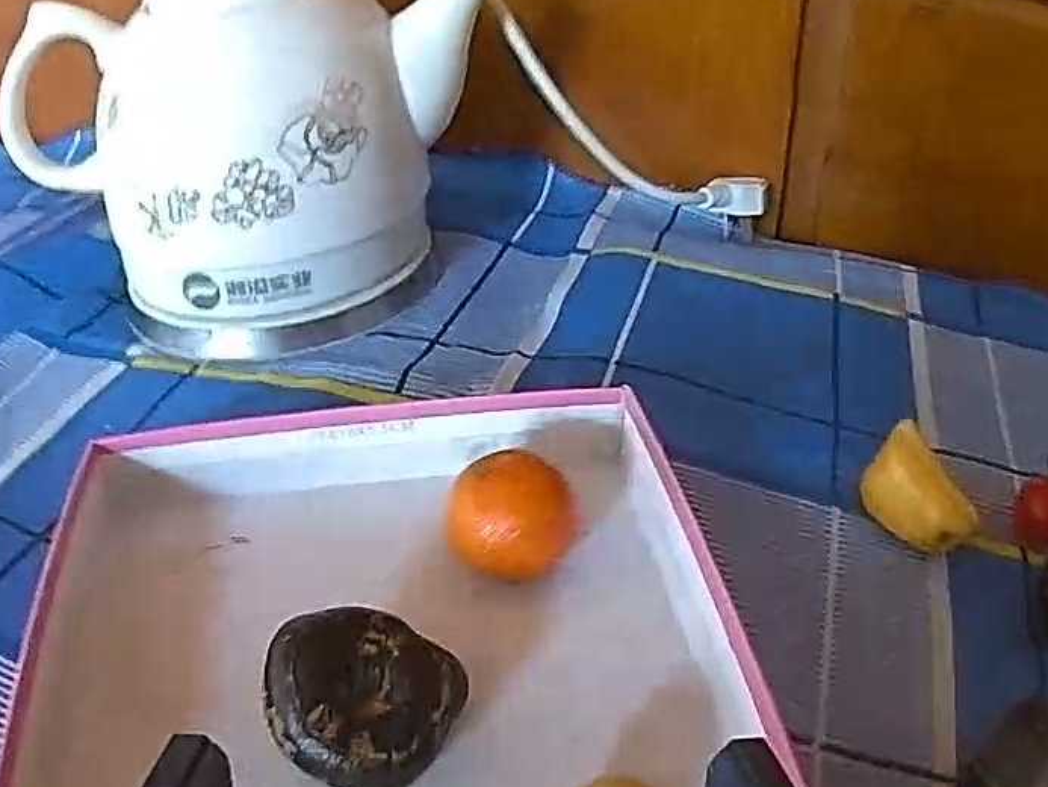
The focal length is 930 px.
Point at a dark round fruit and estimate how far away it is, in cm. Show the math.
Location: (366, 696)
Edges: (268, 649), (442, 744)
Apparent size = sqrt((442 - 268)^2 + (744 - 649)^2) = 198 px
Actual size: about 4.8 cm
Distance = focal length * actual size / apparent size = 930 * 4.8 / 198 = 22.5 cm
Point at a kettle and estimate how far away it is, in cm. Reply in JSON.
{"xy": [265, 117], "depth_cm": 33.1}
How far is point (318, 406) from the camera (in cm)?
35.8
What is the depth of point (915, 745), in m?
0.239
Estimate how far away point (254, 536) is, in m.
0.302
